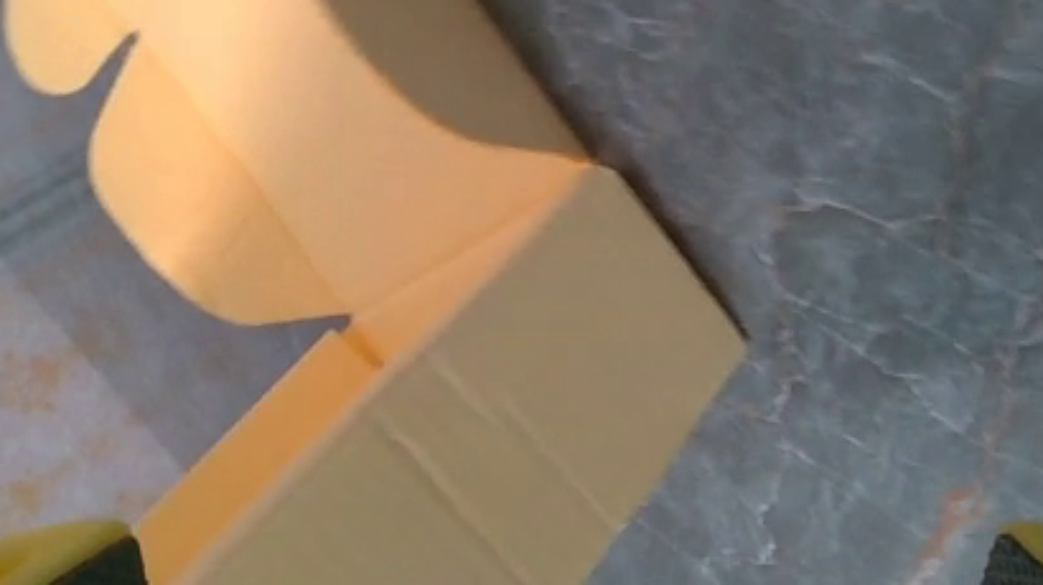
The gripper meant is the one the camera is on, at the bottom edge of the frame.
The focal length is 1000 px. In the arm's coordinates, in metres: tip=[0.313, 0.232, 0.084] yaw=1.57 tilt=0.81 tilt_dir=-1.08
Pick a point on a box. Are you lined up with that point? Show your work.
Box: at (421, 479)
Going straight down, the gripper lands at: (916, 188)
Offset right in the image ≈ -0.032 m
Offset up in the image ≈ -0.032 m
Image right, in the arm's axes = (cos(yaw), sin(yaw)) = (cos(1.57), sin(1.57)) = (0.001, 1.000)
Image up, in the arm's axes = (-sin(yaw), cos(yaw)) = (-1.000, 0.001)
Move = offset right * image right + offset up * image up = -0.032 * (0.001, 1.000) + (-0.032) * (-1.000, 0.001) = (0.032, -0.032) m
Goal = tip + move = (0.313, 0.232) + (0.032, -0.032) = (0.345, 0.200) m
Distance to move = sqrt(0.032^2 + (-0.032)^2) = 0.045 m
Lined up (within 0.02 m)? 0.045 >= 0.02, so no
